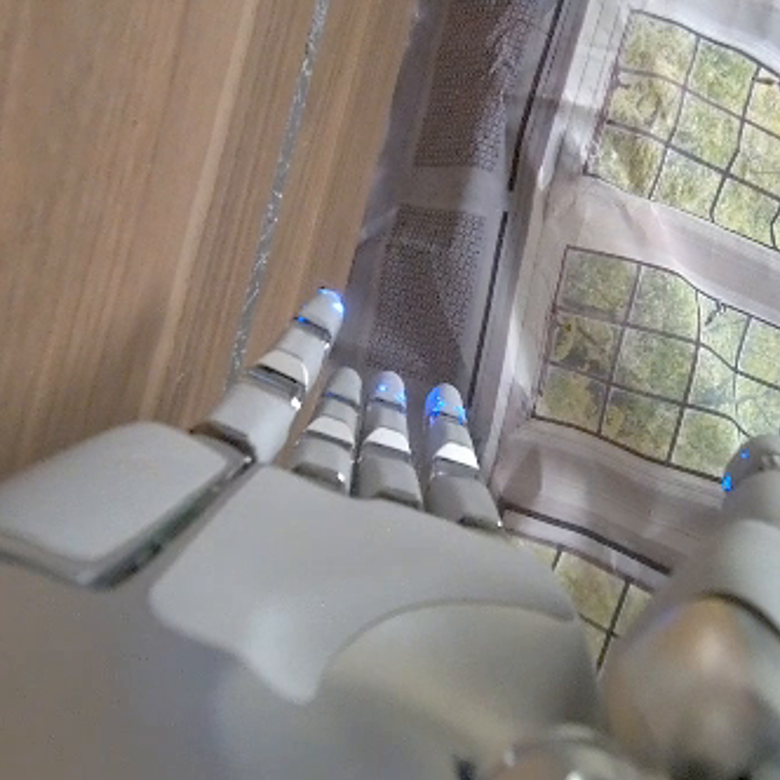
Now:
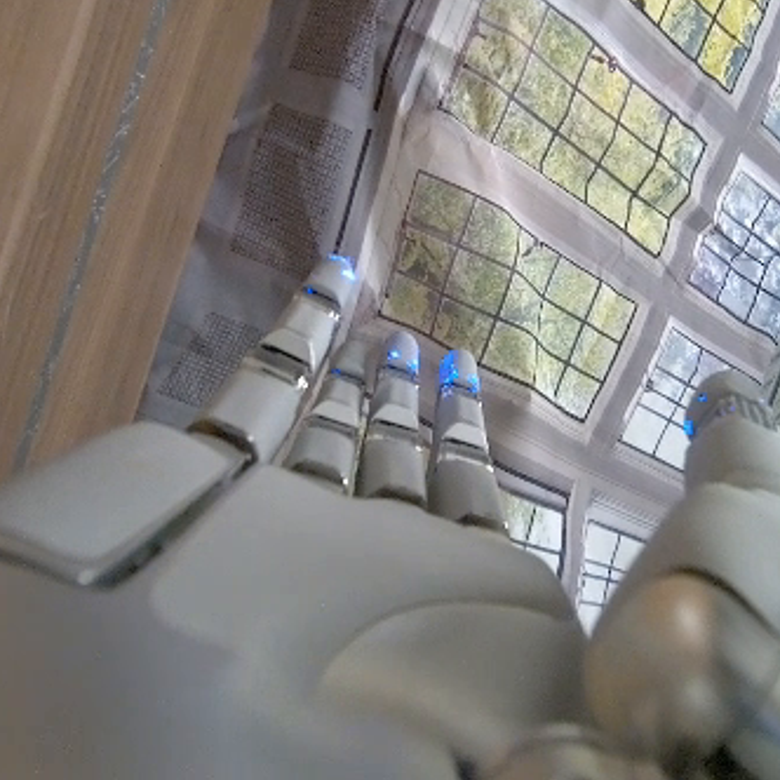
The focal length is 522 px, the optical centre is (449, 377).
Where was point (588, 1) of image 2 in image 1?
[745, 21]
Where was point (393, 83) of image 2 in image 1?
[528, 157]
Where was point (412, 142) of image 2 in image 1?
[556, 216]
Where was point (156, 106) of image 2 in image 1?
[292, 228]
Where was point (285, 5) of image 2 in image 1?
[404, 105]
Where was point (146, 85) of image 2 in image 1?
[283, 206]
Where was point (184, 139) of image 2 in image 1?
[318, 258]
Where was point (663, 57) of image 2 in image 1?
out of view
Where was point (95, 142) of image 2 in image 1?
[233, 279]
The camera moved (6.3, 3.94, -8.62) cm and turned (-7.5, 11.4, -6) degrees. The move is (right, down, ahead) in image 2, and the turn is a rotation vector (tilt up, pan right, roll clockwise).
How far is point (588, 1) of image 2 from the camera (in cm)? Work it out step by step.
In image 1: (745, 21)
Lens distortion: small, but non-square pixels can throw off triangulation
Depth by eye ≈ 60.7 cm
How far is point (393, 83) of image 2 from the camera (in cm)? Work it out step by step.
In image 1: (528, 157)
Lens distortion: small, but non-square pixels can throw off triangulation
Depth by eye ≈ 57.4 cm
